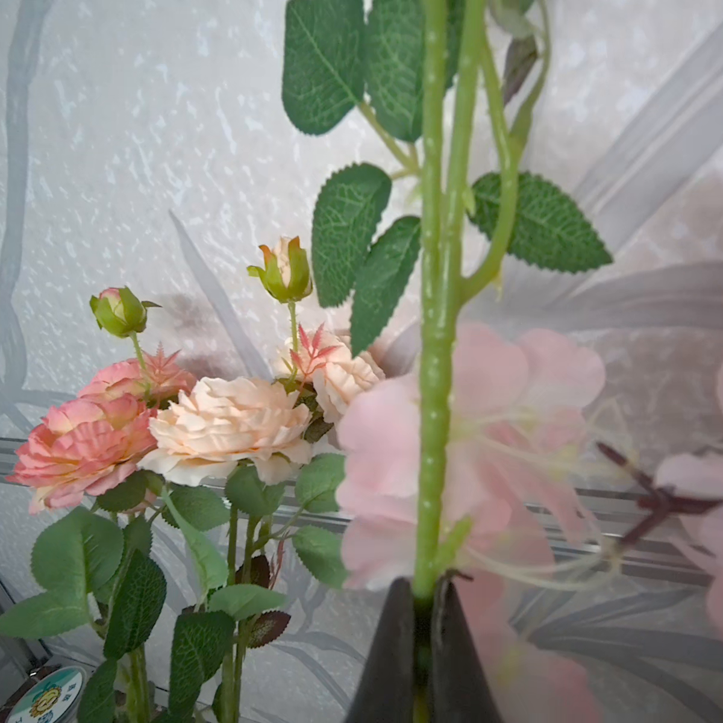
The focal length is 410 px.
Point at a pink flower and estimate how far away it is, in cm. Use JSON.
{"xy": [80, 453], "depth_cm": 20.8}
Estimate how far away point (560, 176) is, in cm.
21.6
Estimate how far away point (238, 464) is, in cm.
18.8
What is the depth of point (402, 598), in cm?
8.4
